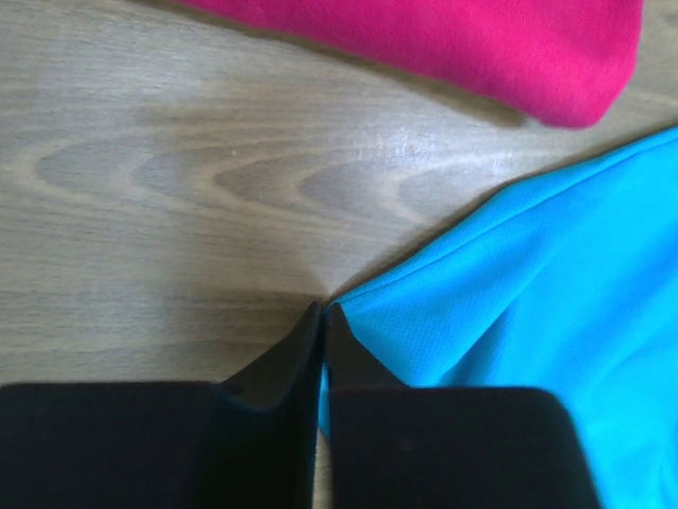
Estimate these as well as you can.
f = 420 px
(1) Range to point column 409, row 22?
Solution: 10.7cm
(2) Estimate the depth separation of point column 96, row 246 relative to point column 309, row 344.
Solution: 2.5cm
(3) Give me the range from the camera to point column 371, row 287.
Solution: 15.3cm
(4) Using depth, how far is point column 362, row 16 from point column 96, row 246?
Solution: 10.3cm
(5) Point column 334, row 150 to point column 409, row 22, how far?
Solution: 4.6cm
(6) how about point column 37, row 256, is it farther than 30cm from the camera
Solution: no
(7) Which is further into the scene, point column 334, row 150 or point column 362, row 16?
Solution: point column 334, row 150
